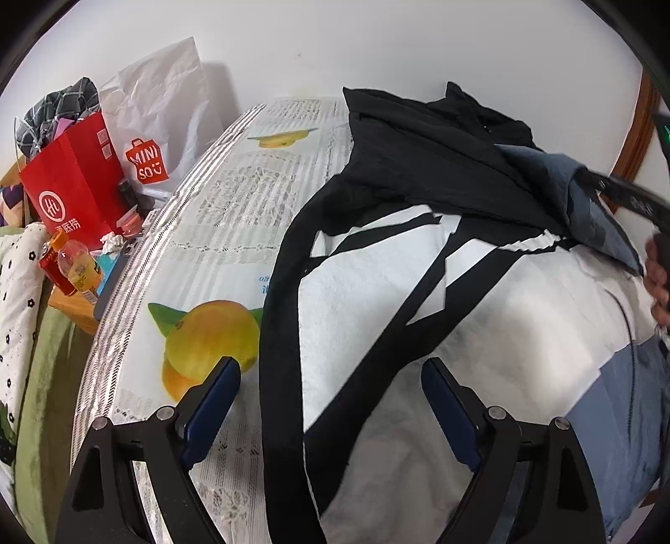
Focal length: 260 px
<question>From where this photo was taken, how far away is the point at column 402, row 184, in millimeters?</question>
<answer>180</answer>
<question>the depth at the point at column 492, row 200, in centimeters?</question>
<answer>19.4</answer>
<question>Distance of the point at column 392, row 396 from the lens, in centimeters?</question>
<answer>10.9</answer>
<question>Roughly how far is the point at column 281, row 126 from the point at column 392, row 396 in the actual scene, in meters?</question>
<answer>0.319</answer>
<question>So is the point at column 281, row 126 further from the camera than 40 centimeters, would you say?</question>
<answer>no</answer>
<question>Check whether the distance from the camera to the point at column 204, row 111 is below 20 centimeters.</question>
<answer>no</answer>
